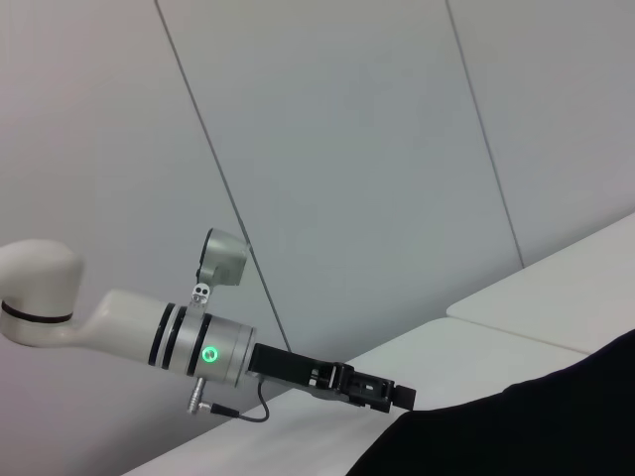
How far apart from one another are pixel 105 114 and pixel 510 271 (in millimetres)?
636

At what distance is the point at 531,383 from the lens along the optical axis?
57.6 cm

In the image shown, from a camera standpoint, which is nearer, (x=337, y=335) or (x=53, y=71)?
(x=53, y=71)

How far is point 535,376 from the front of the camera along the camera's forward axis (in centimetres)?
60.1

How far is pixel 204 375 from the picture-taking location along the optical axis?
51.8cm

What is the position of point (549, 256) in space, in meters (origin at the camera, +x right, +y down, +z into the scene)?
(0.348, 0.025, 0.933)

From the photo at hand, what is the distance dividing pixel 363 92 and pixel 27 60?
1.402ft

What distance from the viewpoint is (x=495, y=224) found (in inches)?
36.89

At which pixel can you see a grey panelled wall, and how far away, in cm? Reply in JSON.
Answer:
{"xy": [378, 160], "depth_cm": 86.7}

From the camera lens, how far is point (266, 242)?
829 mm

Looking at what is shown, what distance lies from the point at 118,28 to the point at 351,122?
12.71 inches

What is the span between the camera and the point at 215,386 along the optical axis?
819 mm

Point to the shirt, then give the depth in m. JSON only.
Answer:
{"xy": [537, 427], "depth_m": 0.501}

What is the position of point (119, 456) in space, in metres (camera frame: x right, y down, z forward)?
(-0.264, 0.281, 0.787)

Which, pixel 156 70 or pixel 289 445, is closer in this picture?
pixel 289 445

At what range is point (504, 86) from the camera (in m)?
0.915

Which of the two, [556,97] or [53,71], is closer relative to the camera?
[53,71]

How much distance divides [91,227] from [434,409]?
1.533ft

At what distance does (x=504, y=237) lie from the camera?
945mm
